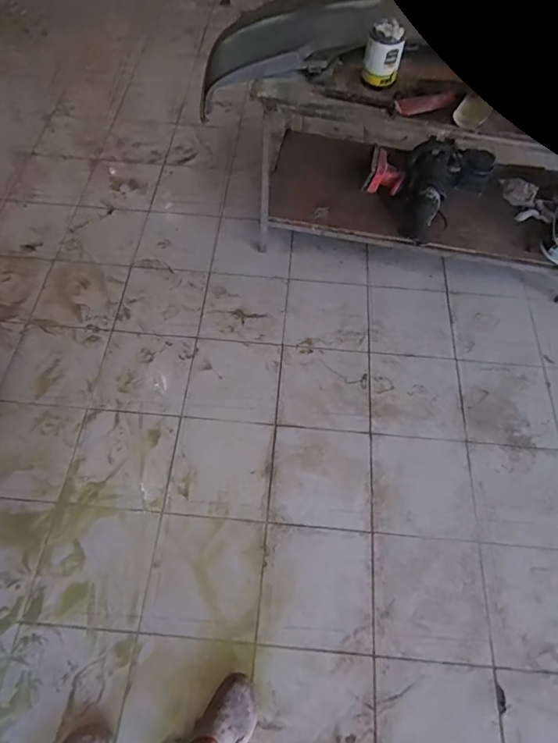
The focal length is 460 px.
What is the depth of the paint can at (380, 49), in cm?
137.2
